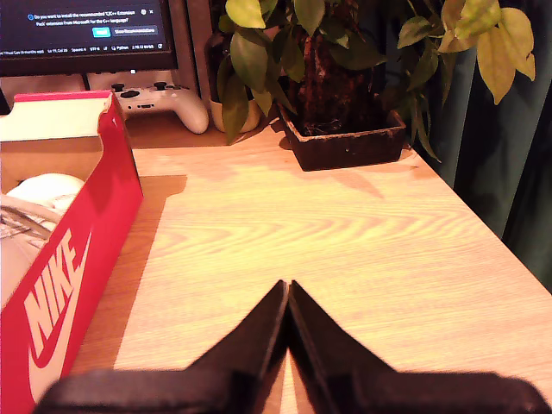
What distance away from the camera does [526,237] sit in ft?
2.153

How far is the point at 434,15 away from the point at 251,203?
0.243 meters

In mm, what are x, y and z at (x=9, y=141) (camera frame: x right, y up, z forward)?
(-246, 59, 357)

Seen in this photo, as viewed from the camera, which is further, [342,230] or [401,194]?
[401,194]

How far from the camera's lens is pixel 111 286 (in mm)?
301

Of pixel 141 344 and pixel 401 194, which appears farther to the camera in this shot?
pixel 401 194

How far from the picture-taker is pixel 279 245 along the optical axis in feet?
1.097

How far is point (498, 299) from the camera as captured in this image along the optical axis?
278 millimetres

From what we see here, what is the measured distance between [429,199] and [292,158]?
164 millimetres

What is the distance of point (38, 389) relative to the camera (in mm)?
199

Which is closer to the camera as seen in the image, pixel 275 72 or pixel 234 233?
pixel 234 233

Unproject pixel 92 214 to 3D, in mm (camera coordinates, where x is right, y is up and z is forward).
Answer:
(-134, -5, 279)

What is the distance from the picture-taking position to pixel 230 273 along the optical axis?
1.009 feet

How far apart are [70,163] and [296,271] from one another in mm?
241

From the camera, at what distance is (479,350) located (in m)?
0.245

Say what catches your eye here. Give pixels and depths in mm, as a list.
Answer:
- white game controller (165, 103): 527 mm
- potted plant (345, 78): 463 mm

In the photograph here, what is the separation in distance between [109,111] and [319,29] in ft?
0.686

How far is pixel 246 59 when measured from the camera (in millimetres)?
387
